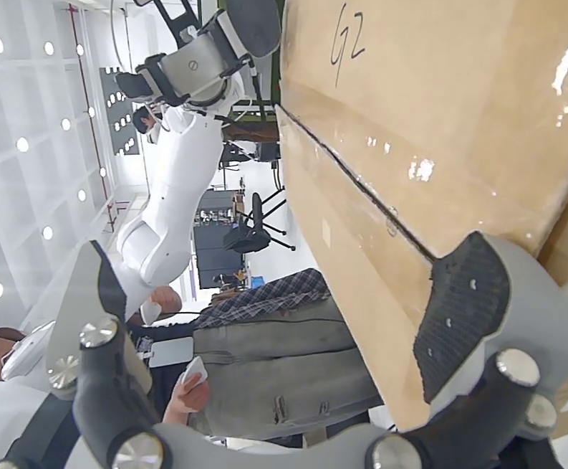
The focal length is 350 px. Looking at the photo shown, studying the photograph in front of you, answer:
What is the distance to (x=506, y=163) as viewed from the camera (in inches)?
3.43

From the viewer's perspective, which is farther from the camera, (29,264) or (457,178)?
(29,264)

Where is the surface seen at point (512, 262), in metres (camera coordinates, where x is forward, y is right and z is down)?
(0.077, 0.052, 0.007)

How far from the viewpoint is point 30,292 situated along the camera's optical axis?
17.017 ft

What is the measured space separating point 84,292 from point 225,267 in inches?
173.90

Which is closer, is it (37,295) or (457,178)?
(457,178)

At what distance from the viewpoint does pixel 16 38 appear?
16.480 feet

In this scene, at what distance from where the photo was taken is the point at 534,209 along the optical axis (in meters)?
0.082

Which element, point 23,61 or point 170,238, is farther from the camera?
point 23,61

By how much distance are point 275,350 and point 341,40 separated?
0.820 meters

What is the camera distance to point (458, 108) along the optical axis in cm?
10.3

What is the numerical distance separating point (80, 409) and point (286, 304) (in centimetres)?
91.2

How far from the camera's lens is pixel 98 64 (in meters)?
6.368

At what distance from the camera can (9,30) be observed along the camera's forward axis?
16.052ft

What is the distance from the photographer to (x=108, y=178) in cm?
658.4

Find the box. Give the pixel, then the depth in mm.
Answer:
[481, 40], 95 mm

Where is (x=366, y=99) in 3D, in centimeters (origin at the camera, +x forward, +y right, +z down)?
(16.7, 4.0, -6.6)
